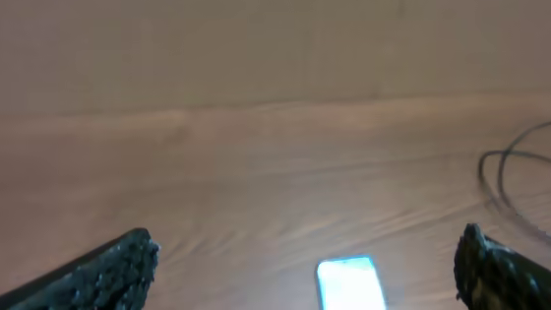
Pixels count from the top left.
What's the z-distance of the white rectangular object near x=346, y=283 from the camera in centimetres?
About 40.1 cm
